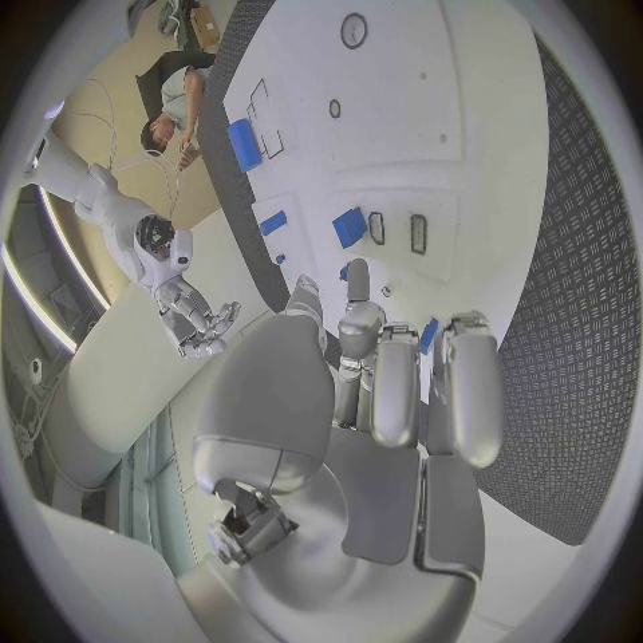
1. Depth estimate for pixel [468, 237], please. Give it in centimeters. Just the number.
8.7
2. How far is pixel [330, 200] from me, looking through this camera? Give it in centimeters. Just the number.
16.1
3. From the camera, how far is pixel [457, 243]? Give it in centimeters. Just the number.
9.4
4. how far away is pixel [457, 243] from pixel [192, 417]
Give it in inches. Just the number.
60.3
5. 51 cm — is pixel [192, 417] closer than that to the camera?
No
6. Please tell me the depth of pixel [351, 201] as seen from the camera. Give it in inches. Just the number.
5.6
